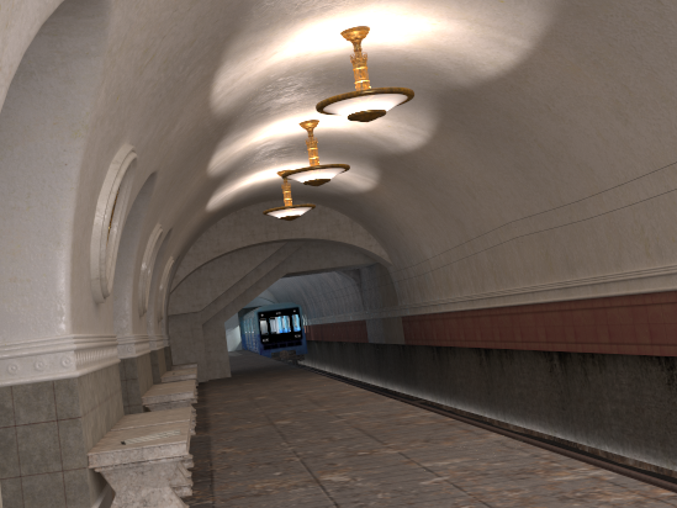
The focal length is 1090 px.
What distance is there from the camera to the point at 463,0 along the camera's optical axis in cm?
1025

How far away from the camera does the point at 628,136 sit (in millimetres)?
11129

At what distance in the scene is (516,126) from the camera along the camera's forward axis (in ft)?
43.6

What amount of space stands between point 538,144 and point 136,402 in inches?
222

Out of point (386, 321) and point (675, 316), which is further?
point (386, 321)

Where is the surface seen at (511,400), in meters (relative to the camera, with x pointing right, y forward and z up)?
(2.81, 18.30, -2.39)

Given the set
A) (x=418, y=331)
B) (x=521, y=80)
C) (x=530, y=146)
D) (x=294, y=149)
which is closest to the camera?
(x=521, y=80)

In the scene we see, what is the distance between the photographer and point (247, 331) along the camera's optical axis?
195ft

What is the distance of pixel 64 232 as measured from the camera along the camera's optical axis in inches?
257

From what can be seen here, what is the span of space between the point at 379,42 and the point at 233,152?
188 inches

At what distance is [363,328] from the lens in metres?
32.9

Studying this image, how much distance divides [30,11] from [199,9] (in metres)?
3.61

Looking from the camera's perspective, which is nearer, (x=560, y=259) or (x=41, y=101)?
(x=41, y=101)

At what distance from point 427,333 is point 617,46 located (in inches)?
563

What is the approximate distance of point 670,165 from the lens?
421 inches

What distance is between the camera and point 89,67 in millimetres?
5965

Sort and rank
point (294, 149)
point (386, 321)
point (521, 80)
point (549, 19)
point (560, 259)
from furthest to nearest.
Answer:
point (386, 321) → point (294, 149) → point (560, 259) → point (521, 80) → point (549, 19)

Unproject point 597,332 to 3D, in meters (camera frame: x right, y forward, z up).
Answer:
(3.15, 13.71, -0.95)

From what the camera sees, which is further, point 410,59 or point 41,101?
point 410,59

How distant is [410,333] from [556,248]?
11.3 meters

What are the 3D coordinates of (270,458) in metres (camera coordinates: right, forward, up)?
(-0.59, 9.51, -1.76)

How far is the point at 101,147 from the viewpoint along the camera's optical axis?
7086 mm

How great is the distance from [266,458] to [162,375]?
32.9 feet
